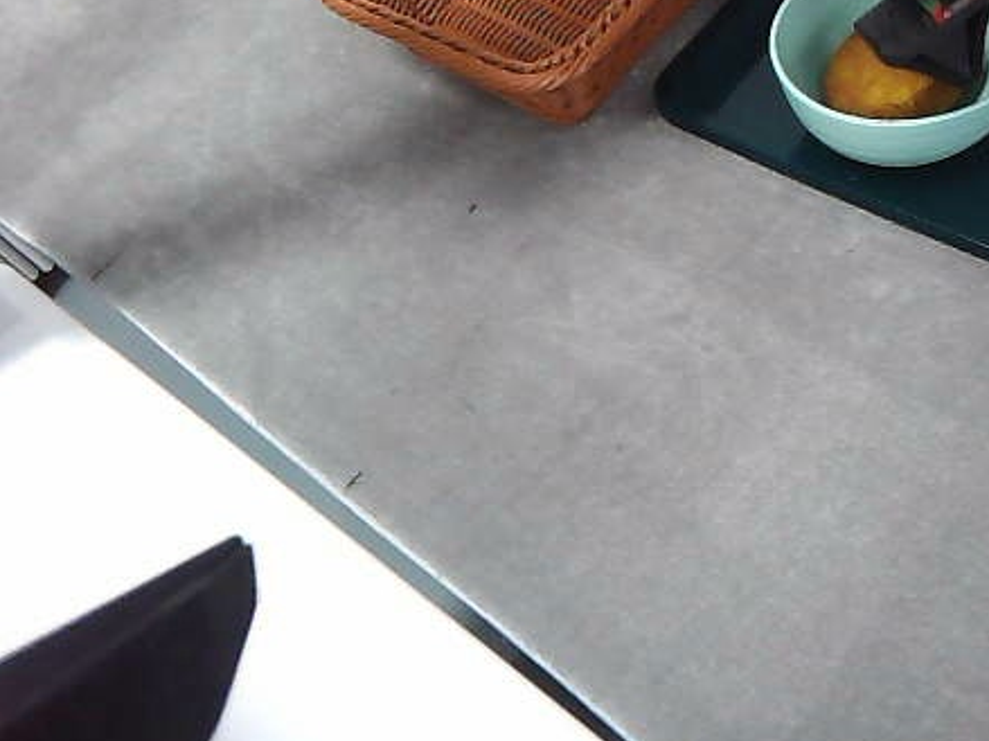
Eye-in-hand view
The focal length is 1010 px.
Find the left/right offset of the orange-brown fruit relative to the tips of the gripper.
Best guess: 10.7 centimetres to the right.

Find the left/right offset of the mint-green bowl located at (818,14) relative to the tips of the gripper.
Best guess: 9.2 centimetres to the right.

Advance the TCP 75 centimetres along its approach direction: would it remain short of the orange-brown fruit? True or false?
false

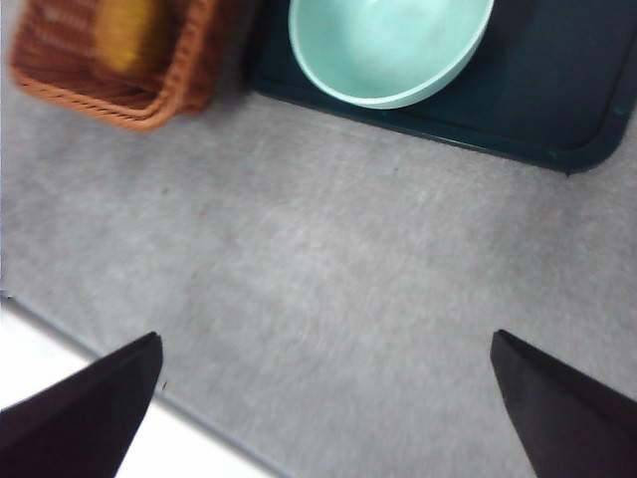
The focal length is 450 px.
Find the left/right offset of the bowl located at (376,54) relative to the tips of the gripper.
Best guess: 3.4 centimetres to the right.

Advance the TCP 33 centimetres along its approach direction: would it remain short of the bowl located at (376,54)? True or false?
false

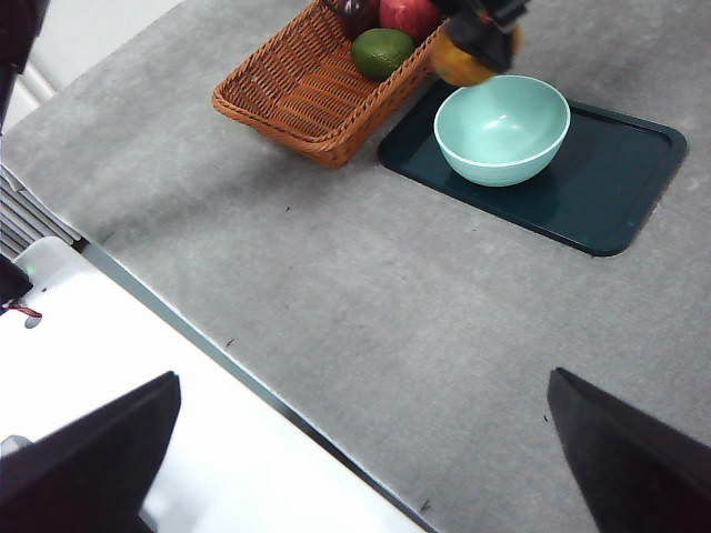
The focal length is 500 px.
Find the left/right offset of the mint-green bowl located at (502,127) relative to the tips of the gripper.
Best guess: 14.1 centimetres to the right.

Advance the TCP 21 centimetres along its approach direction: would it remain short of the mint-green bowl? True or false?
true

